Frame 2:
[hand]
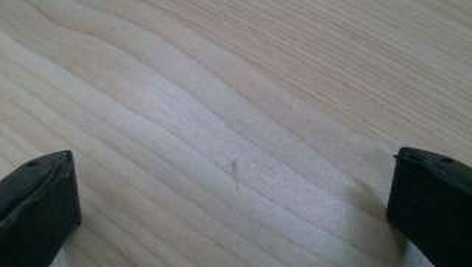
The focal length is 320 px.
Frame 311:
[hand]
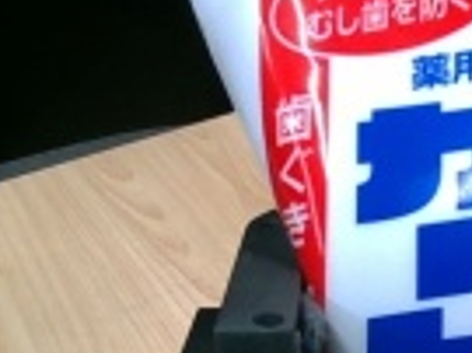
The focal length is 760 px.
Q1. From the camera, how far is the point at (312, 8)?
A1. 7.3cm

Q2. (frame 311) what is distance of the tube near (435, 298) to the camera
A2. 7.8cm

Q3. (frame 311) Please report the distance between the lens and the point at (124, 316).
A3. 40.3cm

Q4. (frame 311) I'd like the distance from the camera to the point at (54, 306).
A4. 41.4cm

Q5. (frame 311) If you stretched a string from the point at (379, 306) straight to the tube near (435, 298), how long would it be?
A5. 0.6cm

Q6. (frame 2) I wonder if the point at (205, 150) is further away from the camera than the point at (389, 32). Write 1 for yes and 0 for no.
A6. 0

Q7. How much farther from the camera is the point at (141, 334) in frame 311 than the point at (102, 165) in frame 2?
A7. 29.3cm

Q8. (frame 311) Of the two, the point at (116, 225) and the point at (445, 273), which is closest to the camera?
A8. the point at (445, 273)

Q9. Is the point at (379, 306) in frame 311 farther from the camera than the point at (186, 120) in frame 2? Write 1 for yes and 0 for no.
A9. 0

